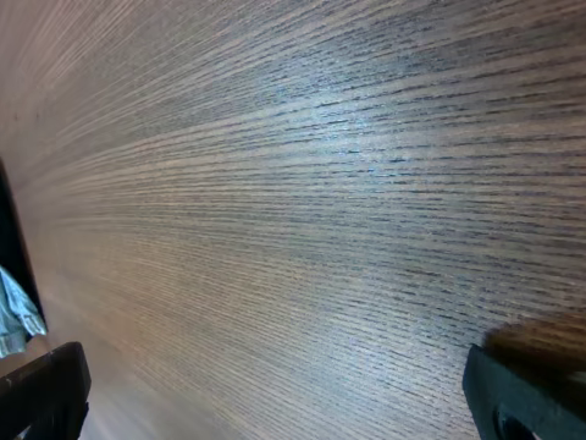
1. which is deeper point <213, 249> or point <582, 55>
point <213, 249>
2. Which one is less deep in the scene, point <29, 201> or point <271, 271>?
point <271, 271>
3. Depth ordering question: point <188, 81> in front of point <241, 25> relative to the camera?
no
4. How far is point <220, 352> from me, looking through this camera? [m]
0.194 metres
